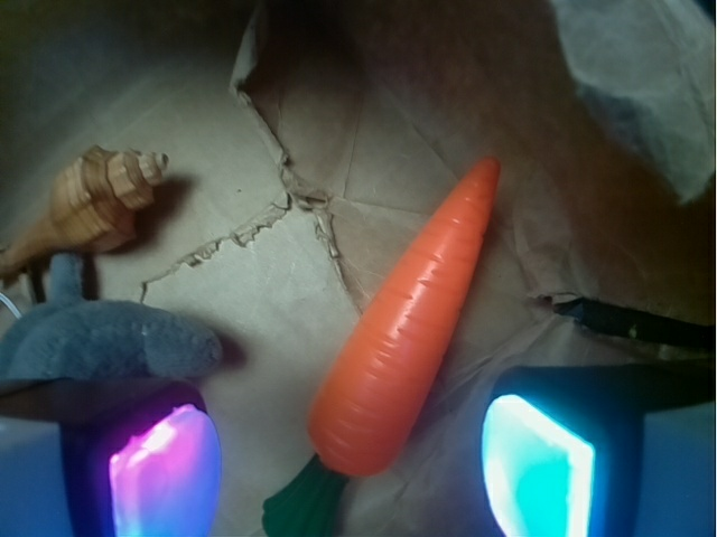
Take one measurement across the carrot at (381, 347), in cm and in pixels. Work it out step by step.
Real size ≈ 2.5 cm
Edges: (353, 333), (435, 374)
Size in pixels = √((435 − 353)² + (374 − 333)²) = 92 px
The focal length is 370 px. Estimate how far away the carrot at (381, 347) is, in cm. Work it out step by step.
Distance = focal length × real size / size in pixels = 370 × 2.5 / 92 = 10.1 cm
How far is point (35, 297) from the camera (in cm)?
13.3
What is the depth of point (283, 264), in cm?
13.1
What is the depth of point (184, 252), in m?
0.134
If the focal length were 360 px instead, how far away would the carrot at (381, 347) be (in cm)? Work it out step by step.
Distance = focal length × real size / size in pixels = 360 × 2.5 / 92 = 9.8 cm
